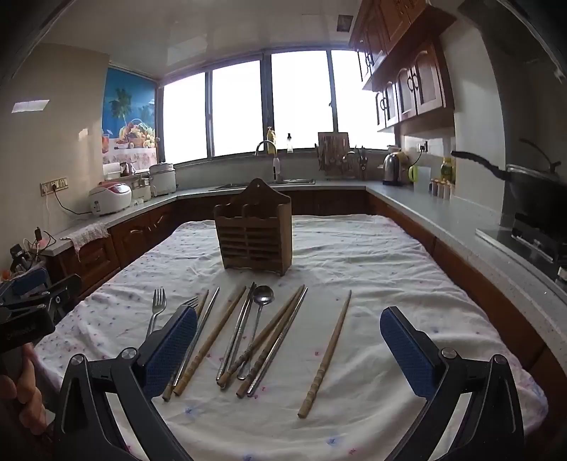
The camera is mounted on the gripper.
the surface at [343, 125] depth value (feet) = 6.1
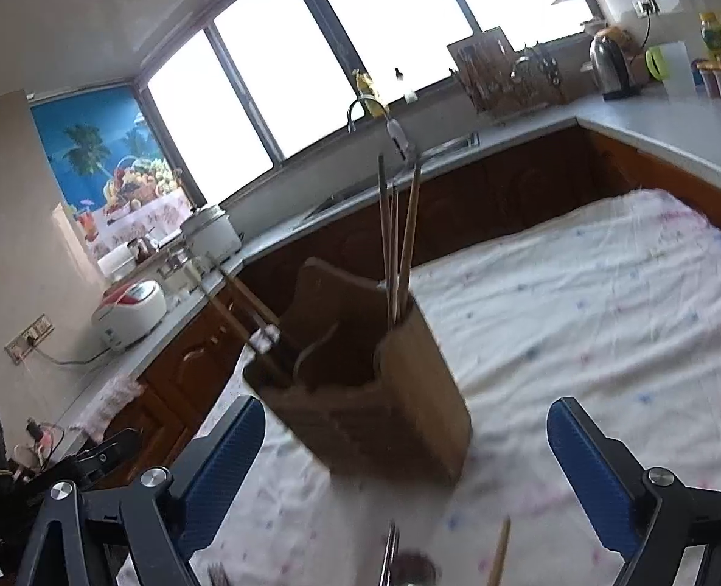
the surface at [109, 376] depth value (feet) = 3.5
